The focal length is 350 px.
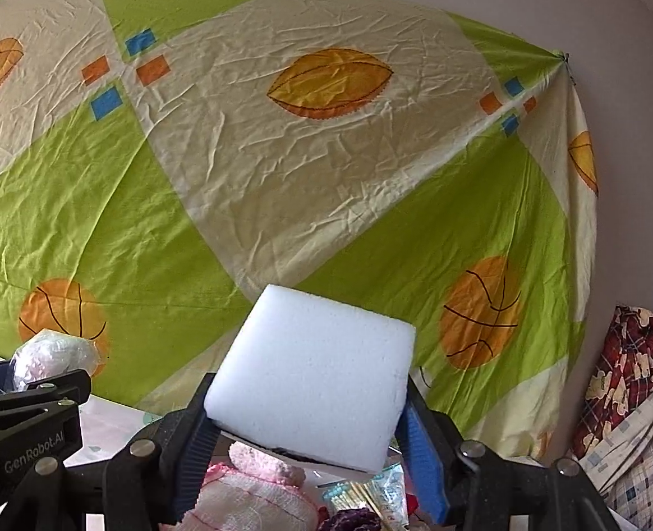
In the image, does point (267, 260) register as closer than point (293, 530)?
No

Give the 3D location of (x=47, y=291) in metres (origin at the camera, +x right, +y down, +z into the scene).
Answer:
(-0.345, 0.025, 0.325)

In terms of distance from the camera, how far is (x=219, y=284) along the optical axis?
37.6 centimetres

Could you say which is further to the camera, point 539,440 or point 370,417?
point 539,440

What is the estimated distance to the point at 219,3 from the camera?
36.9 centimetres

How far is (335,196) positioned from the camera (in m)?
0.402

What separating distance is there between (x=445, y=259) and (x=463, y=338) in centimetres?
11.2

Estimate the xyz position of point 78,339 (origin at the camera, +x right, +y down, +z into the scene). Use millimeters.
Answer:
(-146, 41, 162)

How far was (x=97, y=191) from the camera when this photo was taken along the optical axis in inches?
13.29

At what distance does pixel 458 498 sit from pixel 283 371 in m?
0.062

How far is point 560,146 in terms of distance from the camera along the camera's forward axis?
18.86 inches

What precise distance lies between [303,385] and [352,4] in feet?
1.747

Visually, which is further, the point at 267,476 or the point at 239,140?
the point at 239,140

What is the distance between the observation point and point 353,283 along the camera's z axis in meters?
0.420

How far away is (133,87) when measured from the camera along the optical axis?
346mm

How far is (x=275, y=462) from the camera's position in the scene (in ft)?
0.785

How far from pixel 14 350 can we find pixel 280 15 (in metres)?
0.602

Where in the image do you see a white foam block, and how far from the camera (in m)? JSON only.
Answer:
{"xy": [313, 371], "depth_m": 0.101}
